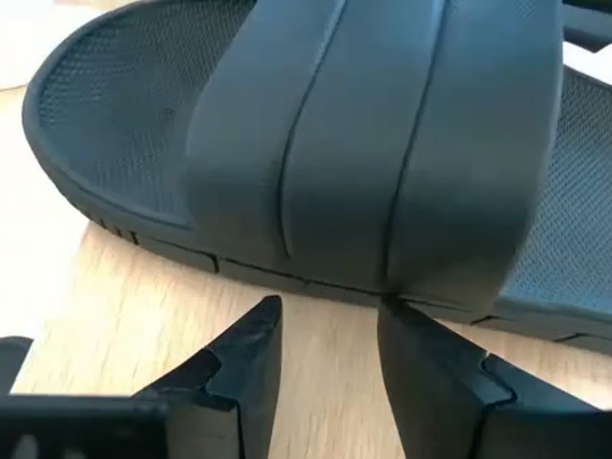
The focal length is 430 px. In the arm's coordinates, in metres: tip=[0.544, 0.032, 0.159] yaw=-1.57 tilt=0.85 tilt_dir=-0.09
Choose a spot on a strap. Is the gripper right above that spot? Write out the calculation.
Strap: at (389, 146)
Going straight down, the gripper lands at: (314, 339)
Gap right in the picture ≈ 0.007 m
Gap up in the picture ≈ 0.023 m
Picture right, in the arm's axes = (cos(yaw), sin(yaw)) = (cos(-1.57), sin(-1.57)) = (0.001, -1.000)
Picture up, in the arm's axes = (-sin(yaw), cos(yaw)) = (1.000, 0.001)
Move = gap right * picture right + gap up * picture up = 0.007 * (0.001, -1.000) + 0.023 * (1.000, 0.001) = (0.023, -0.007) m
New position = tip + move = (0.544, 0.032) + (0.023, -0.007) = (0.567, 0.025) m
Distance to move = sqrt(0.023^2 + (-0.007)^2) = 0.024 m
Lined up (within 0.02 m)? 0.024 >= 0.02, so no
